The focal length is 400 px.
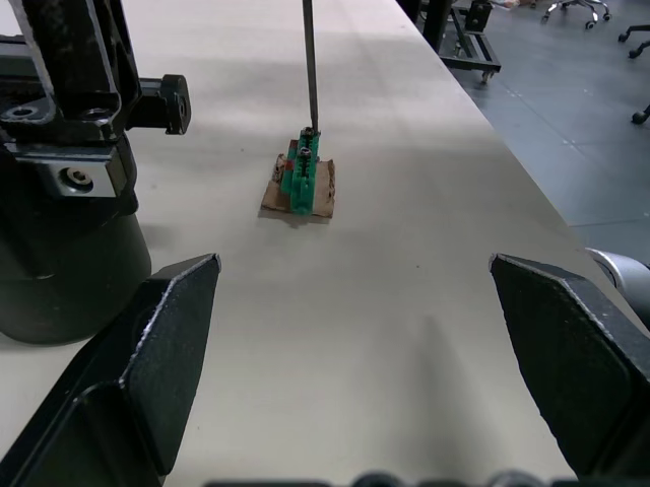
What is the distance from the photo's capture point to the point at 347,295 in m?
0.134

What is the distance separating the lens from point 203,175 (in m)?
0.174

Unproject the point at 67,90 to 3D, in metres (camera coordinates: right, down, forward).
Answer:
(-0.049, -0.029, 0.075)

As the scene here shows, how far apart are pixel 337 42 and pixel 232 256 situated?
226 mm

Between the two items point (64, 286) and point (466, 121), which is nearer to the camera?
point (64, 286)

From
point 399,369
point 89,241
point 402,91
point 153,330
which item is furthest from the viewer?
point 402,91

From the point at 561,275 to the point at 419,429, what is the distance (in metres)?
0.056

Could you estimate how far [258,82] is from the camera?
24.2 cm

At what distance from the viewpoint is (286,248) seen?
0.148 metres

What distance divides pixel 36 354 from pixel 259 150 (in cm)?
12.0

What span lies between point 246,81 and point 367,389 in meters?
0.199

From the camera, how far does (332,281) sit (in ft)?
0.453

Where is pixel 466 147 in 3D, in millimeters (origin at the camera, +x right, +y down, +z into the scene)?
(75, -49, 207)

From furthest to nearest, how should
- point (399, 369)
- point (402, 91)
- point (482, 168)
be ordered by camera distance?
point (402, 91) → point (482, 168) → point (399, 369)

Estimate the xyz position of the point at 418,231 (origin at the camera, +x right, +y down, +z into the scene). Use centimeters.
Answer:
(3.8, -0.4, 15.9)

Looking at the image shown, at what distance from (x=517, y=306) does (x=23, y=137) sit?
107mm

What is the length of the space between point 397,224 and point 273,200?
51 mm

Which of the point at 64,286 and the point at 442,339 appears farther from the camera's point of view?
the point at 442,339

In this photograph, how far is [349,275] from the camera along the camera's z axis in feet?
0.461

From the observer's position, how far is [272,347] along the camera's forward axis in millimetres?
119

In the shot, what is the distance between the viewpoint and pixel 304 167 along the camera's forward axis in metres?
0.157

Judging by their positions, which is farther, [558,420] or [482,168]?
[482,168]

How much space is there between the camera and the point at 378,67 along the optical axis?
27.3cm
